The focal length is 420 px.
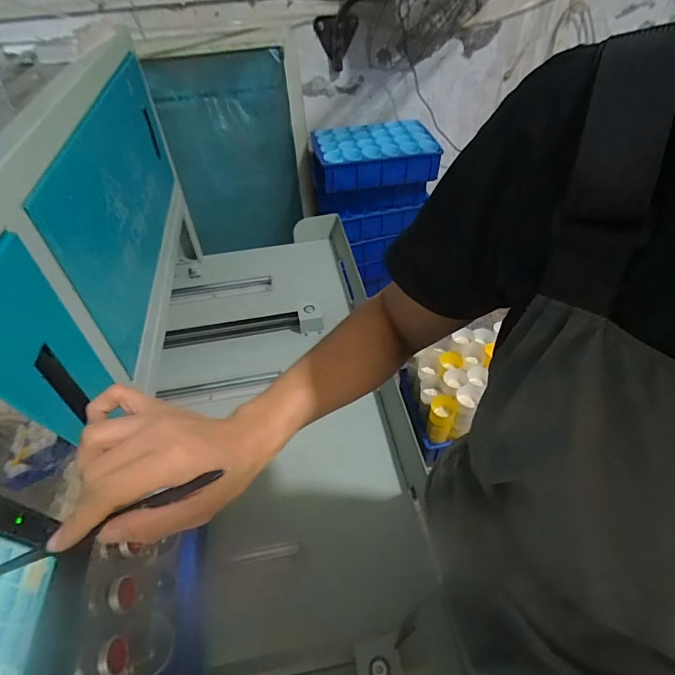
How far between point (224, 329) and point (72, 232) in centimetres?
52.4

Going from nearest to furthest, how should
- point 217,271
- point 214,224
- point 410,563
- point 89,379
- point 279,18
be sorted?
point 89,379 → point 410,563 → point 217,271 → point 279,18 → point 214,224

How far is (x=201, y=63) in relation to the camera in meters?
1.329

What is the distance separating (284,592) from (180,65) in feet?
4.837

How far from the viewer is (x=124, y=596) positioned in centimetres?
36.0

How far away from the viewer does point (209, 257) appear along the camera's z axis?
1259 millimetres

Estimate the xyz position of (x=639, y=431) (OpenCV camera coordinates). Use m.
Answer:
(0.147, 0.046, 0.204)

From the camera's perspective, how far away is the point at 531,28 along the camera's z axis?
1.773 metres

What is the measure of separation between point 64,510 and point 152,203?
0.686 m

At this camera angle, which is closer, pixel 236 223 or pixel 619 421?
pixel 619 421

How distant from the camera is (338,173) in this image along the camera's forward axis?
1.349 metres

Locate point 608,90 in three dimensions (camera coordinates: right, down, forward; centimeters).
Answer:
(12.4, -11.3, 19.1)

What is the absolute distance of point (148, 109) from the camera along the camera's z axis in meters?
0.911

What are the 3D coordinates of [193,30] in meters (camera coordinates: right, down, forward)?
(-0.434, -0.928, 1.260)

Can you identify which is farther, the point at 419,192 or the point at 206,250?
the point at 206,250

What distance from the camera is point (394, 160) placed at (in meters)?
1.378

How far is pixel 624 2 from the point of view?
191.0 cm

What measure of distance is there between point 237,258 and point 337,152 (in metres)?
0.472

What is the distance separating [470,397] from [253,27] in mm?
1306

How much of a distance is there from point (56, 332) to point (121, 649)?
12.10 inches

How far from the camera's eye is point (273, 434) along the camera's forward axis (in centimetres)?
32.7

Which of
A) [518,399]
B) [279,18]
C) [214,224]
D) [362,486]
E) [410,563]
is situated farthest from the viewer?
[214,224]

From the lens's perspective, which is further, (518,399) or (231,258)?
(231,258)
